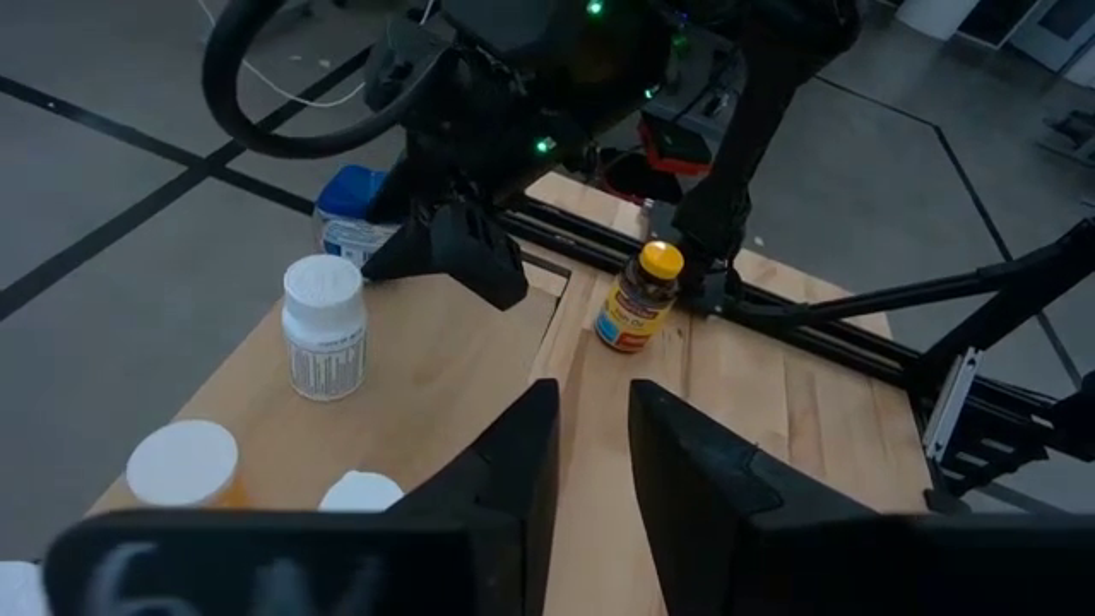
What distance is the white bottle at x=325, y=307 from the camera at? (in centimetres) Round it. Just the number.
31

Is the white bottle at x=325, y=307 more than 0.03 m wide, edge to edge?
yes

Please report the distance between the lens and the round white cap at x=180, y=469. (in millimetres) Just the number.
256

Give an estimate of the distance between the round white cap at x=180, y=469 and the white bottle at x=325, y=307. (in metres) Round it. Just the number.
0.11

